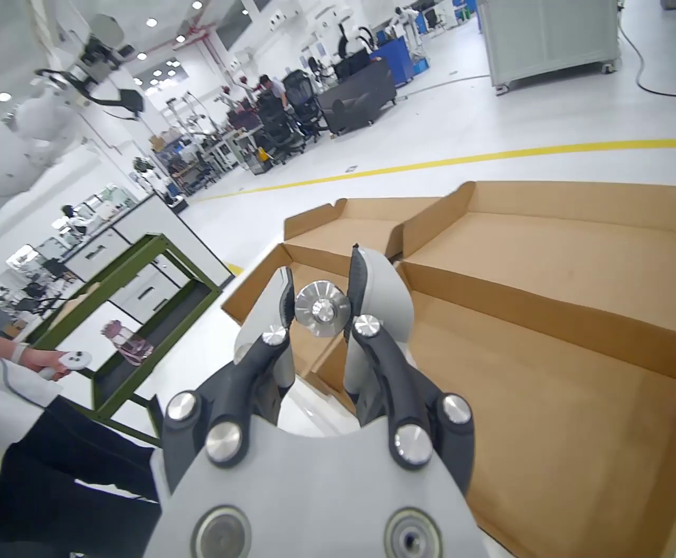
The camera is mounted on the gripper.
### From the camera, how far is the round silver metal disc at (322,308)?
4.2 in

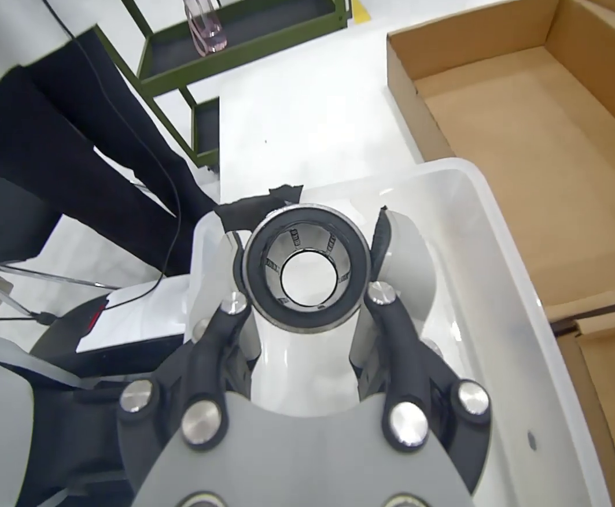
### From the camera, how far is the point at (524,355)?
5.4 in

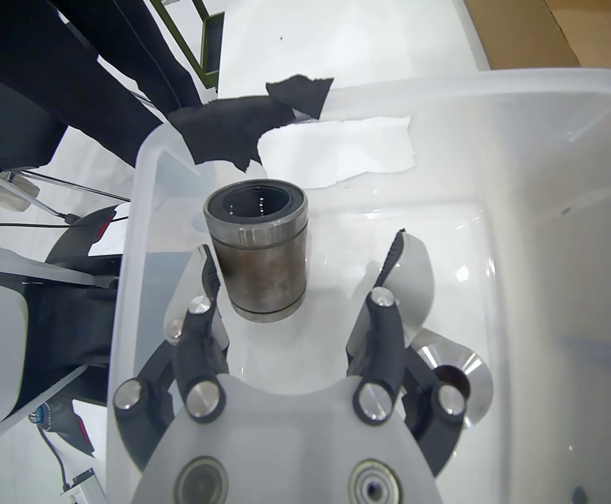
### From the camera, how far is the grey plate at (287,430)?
2.0 in

